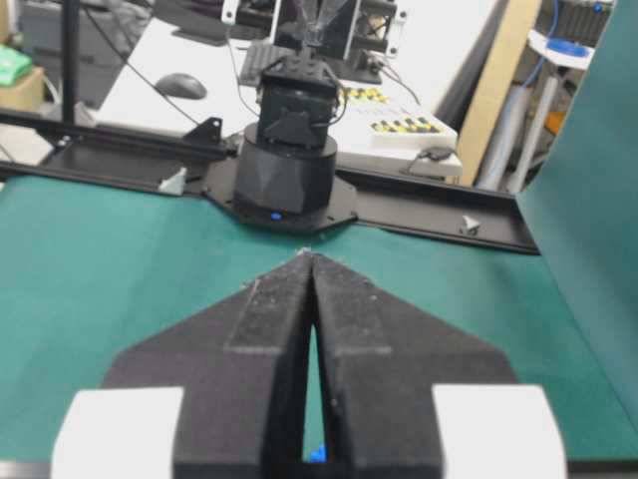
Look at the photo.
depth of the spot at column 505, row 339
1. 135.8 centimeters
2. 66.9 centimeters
2.
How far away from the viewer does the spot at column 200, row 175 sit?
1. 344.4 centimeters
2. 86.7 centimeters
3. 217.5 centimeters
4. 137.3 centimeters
2.
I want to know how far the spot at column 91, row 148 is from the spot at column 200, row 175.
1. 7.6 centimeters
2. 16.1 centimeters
2.
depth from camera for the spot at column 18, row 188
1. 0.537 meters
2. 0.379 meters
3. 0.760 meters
3.
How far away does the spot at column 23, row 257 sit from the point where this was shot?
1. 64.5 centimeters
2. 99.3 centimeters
1.
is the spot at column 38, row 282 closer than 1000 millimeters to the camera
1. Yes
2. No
1.
